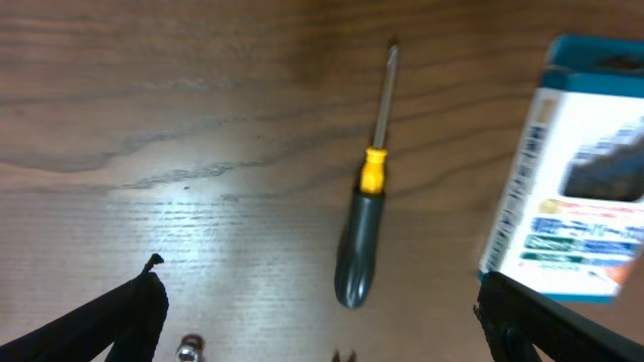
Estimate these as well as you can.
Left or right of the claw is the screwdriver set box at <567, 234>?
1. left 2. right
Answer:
2.
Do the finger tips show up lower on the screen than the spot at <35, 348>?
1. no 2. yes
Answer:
1.
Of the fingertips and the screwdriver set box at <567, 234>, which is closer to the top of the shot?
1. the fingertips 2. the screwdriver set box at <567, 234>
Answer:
2.
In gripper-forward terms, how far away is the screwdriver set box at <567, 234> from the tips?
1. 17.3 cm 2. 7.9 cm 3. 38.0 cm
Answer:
2.
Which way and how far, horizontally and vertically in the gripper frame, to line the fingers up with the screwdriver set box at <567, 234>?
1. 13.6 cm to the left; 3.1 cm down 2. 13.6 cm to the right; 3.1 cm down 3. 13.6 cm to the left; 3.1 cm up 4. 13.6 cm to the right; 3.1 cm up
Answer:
2.
